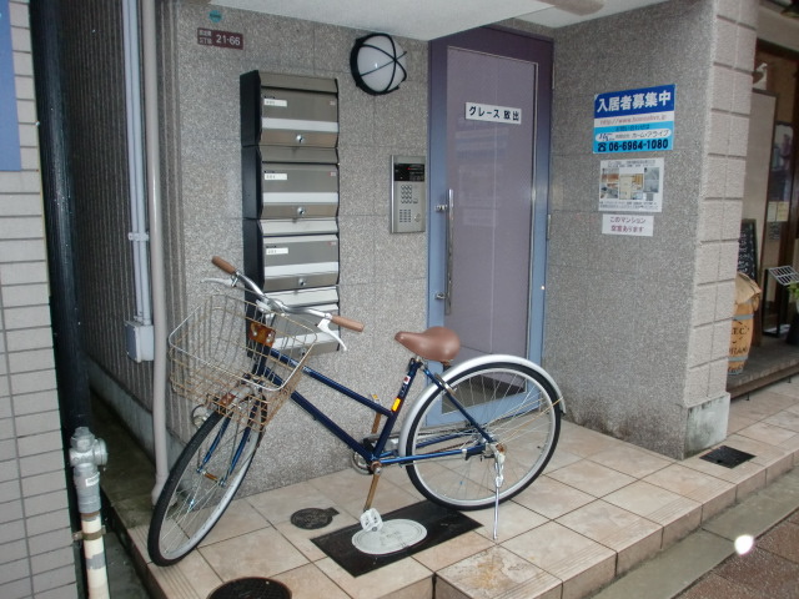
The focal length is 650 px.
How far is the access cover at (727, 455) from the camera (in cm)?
319.4
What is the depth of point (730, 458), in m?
3.184
